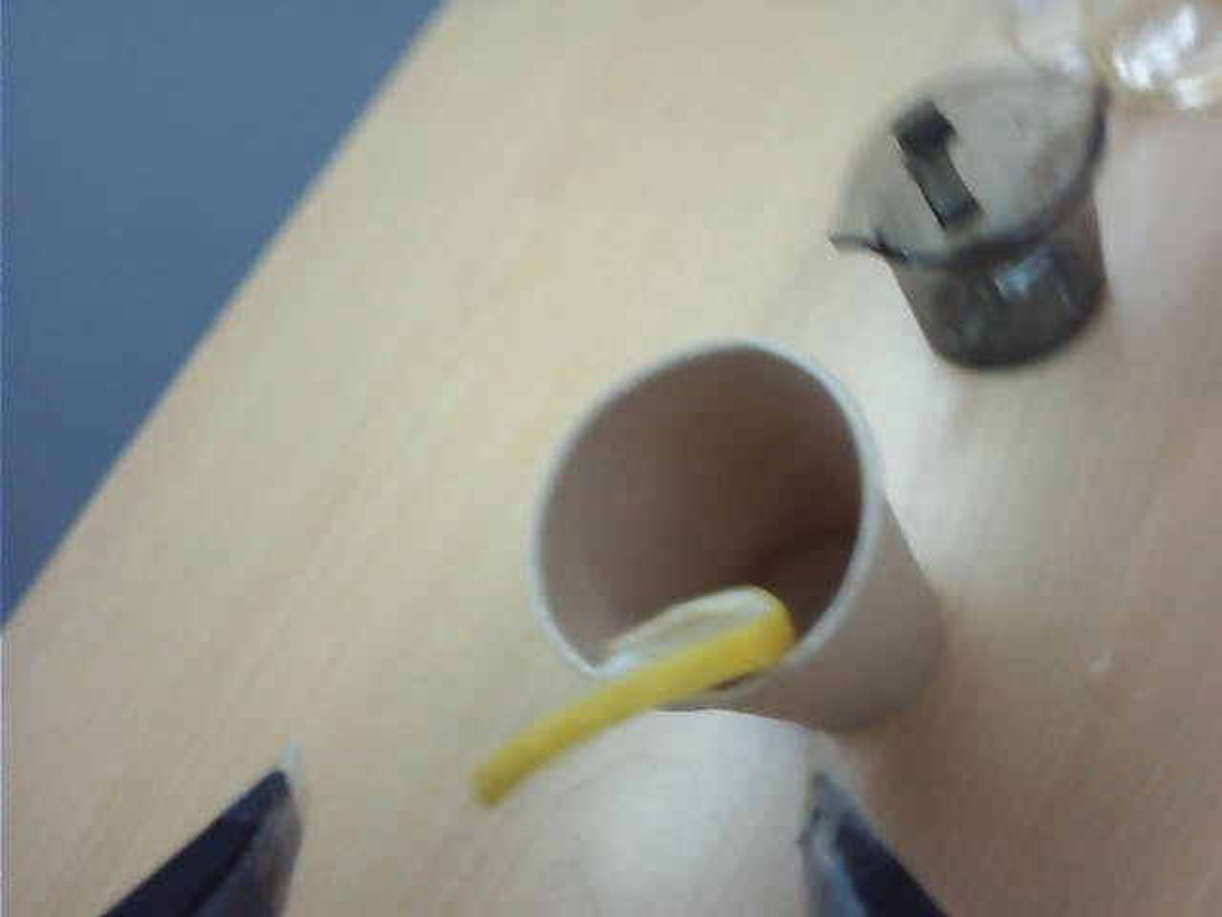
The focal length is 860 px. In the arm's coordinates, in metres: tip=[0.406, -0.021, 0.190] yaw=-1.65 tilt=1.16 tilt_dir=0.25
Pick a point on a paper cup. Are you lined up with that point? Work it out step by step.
Paper cup: at (722, 469)
Spot straight below the gripper: (968, 910)
Error right in the picture ~ -0.022 m
Error up in the picture ~ 0.092 m
Picture right, in the arm's axes = (cos(yaw), sin(yaw)) = (cos(-1.65), sin(-1.65)) = (-0.079, -0.997)
Picture up, in the arm's axes = (-sin(yaw), cos(yaw)) = (0.997, -0.079)
Move = error right * picture right + error up * picture up = -0.022 * (-0.079, -0.997) + 0.092 * (0.997, -0.079) = (0.093, 0.015) m
Goal = tip + move = (0.406, -0.021) + (0.093, 0.015) = (0.499, -0.006) m
Distance to move = sqrt(0.093**2 + 0.015**2) = 0.094 m
Lined up (within 0.02 m)? 0.094 >= 0.02, so no
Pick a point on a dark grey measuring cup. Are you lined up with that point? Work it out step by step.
Dark grey measuring cup: at (969, 186)
Spot straight below the gripper: (968, 910)
Error right in the picture ~ 0.043 m
Error up in the picture ~ 0.177 m
Picture right, in the arm's axes = (cos(yaw), sin(yaw)) = (cos(-1.65), sin(-1.65)) = (-0.079, -0.997)
Picture up, in the arm's axes = (-sin(yaw), cos(yaw)) = (0.997, -0.079)
Move = error right * picture right + error up * picture up = 0.043 * (-0.079, -0.997) + 0.177 * (0.997, -0.079) = (0.173, -0.057) m
Goal = tip + move = (0.406, -0.021) + (0.173, -0.057) = (0.579, -0.078) m
Distance to move = sqrt(0.173**2 + (-0.057)**2) = 0.182 m
Lined up (within 0.02 m)? 0.182 >= 0.02, so no
